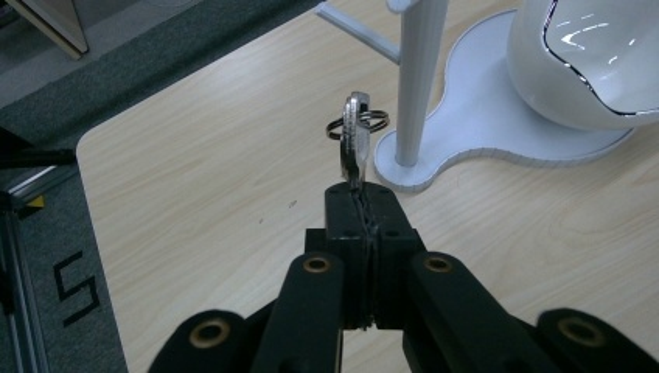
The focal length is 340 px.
[request] What distance separates the spot @ (417, 86) from the spot at (255, 128), in inches?
[reply] The distance from the spot @ (417, 86) to the spot at (255, 128) is 8.0 inches.
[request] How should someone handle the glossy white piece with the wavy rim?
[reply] Gently, with a steady grip, as it may break.
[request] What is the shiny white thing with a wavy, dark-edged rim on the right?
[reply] It looks like a glossy white ceramic bowl or similar vessel.
[request] What is the distance between the spot at (80, 81) and the spot at (210, 181), measured point to point, in inches?
[reply] distance from the spot at (80, 81) to the spot at (210, 181) is roughly 57.0 inches
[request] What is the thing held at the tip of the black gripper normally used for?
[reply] A key like that is normally used for opening a lock.
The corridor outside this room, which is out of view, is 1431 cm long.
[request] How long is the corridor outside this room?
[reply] The corridor is 1431 cm long.
